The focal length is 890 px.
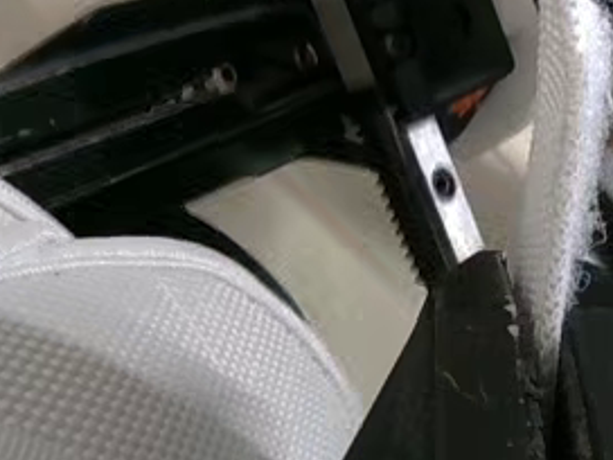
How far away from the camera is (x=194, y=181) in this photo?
0.138 metres

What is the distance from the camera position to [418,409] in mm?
68

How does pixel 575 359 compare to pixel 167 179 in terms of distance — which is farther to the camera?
pixel 167 179

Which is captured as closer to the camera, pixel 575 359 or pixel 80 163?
pixel 575 359

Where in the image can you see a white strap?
(560, 10)

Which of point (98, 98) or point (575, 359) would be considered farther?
point (98, 98)

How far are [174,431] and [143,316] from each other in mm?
14

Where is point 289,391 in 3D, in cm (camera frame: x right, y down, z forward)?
(-0.2, 2.1, 11.7)

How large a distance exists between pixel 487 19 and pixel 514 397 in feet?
0.335

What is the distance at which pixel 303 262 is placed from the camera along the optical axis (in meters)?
0.212

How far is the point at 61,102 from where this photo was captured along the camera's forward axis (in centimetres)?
12.3

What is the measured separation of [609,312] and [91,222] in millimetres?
78

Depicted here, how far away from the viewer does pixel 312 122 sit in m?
0.150

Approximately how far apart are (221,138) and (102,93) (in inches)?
0.78

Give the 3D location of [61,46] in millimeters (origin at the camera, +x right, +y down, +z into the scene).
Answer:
(-33, -25, 127)

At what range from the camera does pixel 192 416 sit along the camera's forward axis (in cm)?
10.6

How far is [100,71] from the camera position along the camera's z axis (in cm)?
12.6

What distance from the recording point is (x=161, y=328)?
0.109 meters
